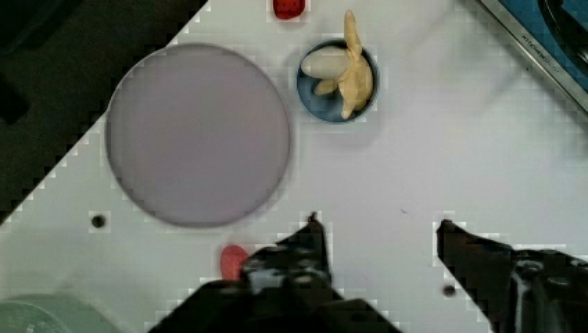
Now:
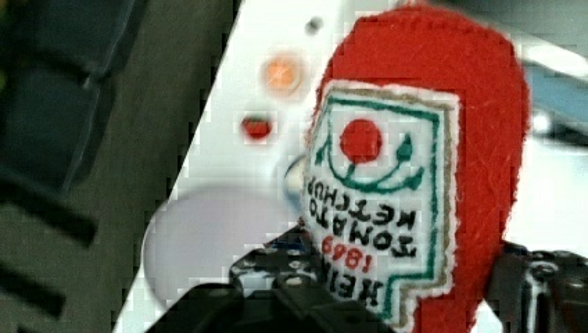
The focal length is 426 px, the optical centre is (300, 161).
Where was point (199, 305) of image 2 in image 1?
on the gripper
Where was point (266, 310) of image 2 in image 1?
on the gripper
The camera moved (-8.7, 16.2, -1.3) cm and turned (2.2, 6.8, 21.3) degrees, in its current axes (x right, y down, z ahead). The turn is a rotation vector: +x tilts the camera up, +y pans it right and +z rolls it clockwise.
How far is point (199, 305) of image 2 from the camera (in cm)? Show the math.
Match in image 1: it moves with the camera, so can't triangulate
Estimated depth ≈ 9.6 cm
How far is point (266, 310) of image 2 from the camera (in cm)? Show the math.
Match in image 1: it moves with the camera, so can't triangulate
Estimated depth ≈ 10.4 cm
